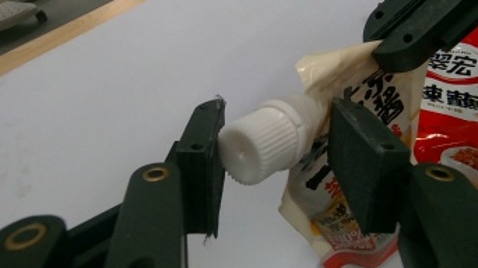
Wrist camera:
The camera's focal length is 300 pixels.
In the robot's view, is the white cap at (264, 141) wider than 0.01 meters? Write 1 for yes and 0 for no.
1
In the image, is the pouch down or up with respect to the white cap at (264, 141)?
down
For horizontal centring in the photo, must the pouch travel left or right?
left
